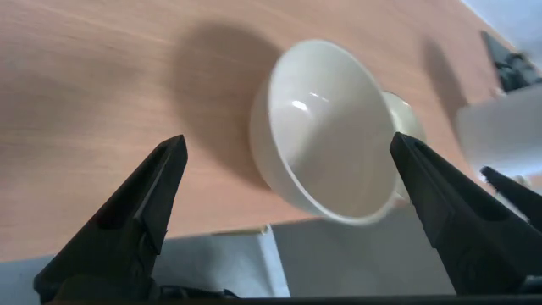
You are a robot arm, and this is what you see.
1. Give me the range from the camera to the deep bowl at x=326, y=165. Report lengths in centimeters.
roughly 26.5 centimeters
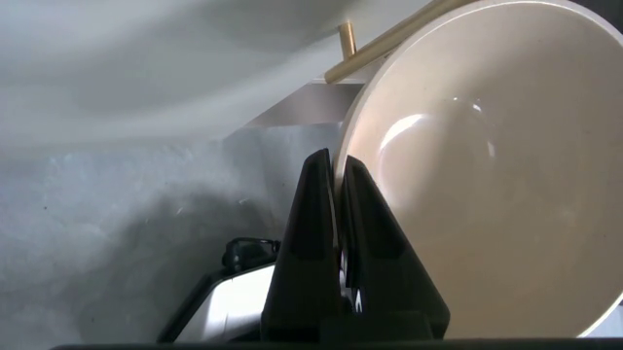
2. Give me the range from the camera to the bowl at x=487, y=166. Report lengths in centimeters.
roughly 19.0 centimeters
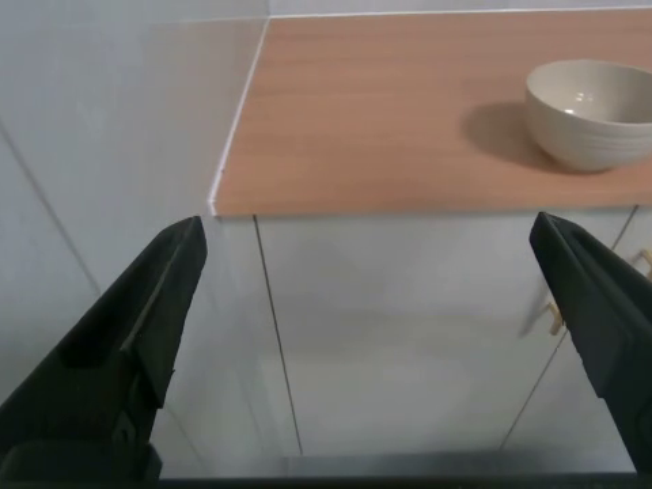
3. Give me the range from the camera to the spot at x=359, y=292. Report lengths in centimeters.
roughly 46.7 centimeters
